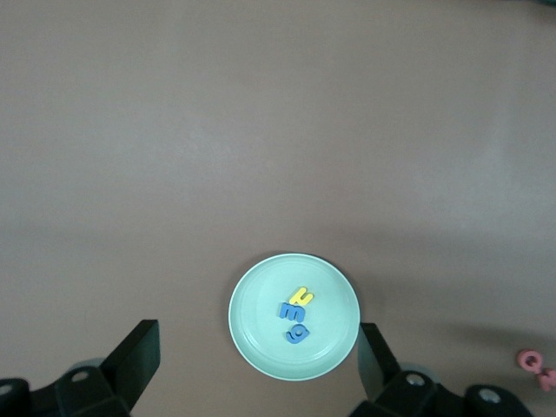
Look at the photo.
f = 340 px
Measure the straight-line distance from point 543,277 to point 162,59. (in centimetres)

68.1 cm

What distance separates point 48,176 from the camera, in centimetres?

Depth: 53.4 cm.

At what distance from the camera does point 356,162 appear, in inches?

Its depth is about 20.4 in.

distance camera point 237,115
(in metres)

Roughly 0.519 m.

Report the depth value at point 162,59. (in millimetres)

I'd say 516 mm.

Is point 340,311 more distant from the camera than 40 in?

no

